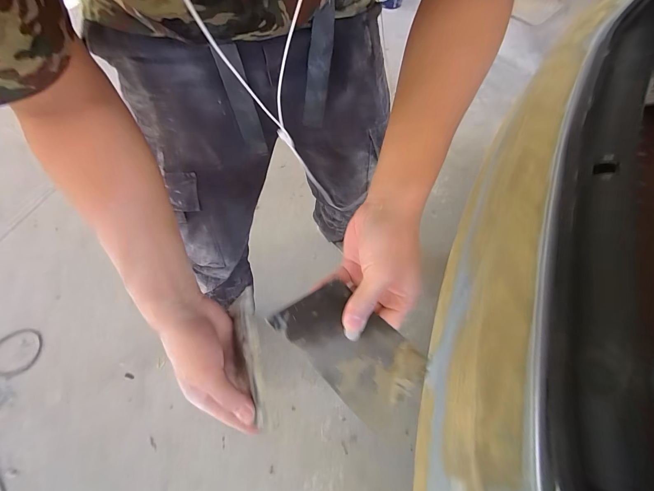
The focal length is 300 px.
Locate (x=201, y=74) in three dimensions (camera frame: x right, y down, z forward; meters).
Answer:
(-0.172, -0.234, 0.412)

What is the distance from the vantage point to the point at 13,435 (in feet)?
2.79

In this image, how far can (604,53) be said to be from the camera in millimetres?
605

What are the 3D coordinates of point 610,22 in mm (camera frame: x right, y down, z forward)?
(619, -485, 656)

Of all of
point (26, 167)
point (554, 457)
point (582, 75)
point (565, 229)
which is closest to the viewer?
point (554, 457)

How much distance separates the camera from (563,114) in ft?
1.83

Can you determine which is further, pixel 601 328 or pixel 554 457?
pixel 601 328

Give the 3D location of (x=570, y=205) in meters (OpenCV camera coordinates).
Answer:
(0.359, -0.059, 0.443)

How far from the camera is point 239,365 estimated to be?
32.6 cm

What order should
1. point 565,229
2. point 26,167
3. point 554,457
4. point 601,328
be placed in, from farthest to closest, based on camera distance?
point 26,167
point 565,229
point 601,328
point 554,457

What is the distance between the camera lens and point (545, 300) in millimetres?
403

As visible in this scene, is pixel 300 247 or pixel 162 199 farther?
pixel 300 247

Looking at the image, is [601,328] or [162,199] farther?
[601,328]

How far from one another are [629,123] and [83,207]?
2.620 feet

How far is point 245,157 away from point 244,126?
6.2cm

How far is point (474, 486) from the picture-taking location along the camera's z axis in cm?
32.8

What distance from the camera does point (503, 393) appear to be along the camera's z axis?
36.3 centimetres

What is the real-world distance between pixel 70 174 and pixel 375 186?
28.3 centimetres

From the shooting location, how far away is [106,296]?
1.02m

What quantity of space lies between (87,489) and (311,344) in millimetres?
987

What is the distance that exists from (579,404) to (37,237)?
164.6 centimetres

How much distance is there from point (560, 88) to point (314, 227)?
0.78 meters

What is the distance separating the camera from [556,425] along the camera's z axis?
0.33 meters
